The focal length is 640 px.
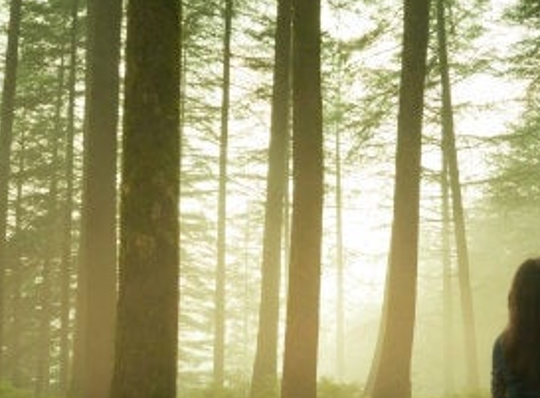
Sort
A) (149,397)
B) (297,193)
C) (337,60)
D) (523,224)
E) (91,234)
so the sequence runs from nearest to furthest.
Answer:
1. (149,397)
2. (297,193)
3. (91,234)
4. (337,60)
5. (523,224)

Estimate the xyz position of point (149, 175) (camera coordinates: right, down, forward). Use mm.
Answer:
(-1009, -198, 5664)

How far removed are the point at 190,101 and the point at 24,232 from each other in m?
8.62

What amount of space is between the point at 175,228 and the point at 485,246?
1471 inches

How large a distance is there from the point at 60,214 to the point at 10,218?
7.41 ft

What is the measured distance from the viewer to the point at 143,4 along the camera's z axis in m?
5.80

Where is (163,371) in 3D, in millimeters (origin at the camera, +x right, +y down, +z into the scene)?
(-903, 1499, 5656)

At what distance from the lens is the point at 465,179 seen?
21022mm

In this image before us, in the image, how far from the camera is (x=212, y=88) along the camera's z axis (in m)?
20.1

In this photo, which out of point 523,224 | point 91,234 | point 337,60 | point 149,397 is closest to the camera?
point 149,397

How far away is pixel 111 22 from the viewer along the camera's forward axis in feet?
33.5

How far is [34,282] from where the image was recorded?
88.8 feet

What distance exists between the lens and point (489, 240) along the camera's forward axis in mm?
39605

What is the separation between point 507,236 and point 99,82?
32.9 m

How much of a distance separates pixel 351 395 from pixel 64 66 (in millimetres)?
14361

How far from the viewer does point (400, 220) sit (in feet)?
33.8

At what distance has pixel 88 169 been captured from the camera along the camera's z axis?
10.1 metres

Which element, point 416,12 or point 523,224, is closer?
point 416,12

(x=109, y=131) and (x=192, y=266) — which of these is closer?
(x=109, y=131)

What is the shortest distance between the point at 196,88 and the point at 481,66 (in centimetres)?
883

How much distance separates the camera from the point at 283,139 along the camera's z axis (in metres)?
12.8

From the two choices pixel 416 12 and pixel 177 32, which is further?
pixel 416 12
